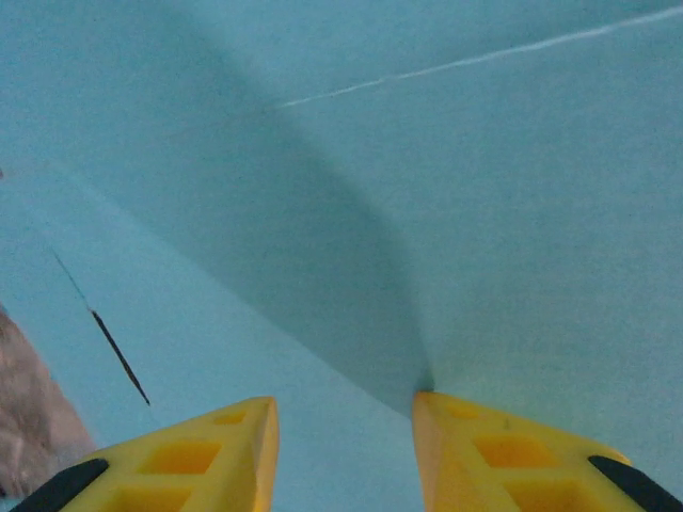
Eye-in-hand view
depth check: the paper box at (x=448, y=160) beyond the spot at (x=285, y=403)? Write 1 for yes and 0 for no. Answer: 0
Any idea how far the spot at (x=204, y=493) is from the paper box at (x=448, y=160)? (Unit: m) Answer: approximately 0.060 meters
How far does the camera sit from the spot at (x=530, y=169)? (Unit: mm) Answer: approximately 61 millimeters
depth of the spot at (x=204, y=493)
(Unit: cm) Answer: approximately 5.7 centimeters
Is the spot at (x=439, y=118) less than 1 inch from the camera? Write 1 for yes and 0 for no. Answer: 0
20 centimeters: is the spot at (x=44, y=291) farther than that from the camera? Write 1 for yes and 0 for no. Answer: 0
